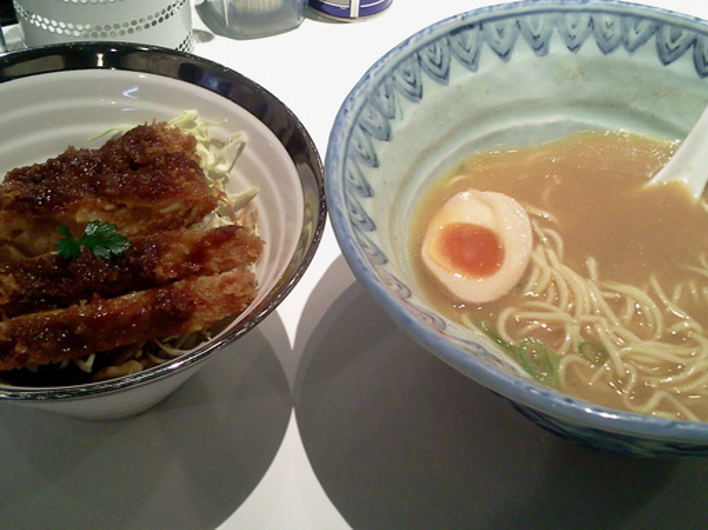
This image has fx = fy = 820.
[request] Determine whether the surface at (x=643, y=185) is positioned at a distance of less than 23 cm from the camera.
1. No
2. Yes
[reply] 1. No
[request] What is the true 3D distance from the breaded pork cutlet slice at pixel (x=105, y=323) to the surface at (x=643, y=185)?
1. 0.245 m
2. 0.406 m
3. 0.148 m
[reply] 1. 0.245 m
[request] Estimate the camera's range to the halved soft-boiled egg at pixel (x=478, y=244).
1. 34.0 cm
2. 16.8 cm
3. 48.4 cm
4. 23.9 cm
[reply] 1. 34.0 cm
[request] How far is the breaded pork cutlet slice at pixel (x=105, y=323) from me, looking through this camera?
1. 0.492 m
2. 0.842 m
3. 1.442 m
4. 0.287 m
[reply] 4. 0.287 m
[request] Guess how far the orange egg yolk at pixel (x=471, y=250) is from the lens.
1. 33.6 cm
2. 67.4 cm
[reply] 1. 33.6 cm
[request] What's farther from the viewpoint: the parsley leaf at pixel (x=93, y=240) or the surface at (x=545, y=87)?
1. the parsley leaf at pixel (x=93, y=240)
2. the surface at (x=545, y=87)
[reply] 2. the surface at (x=545, y=87)
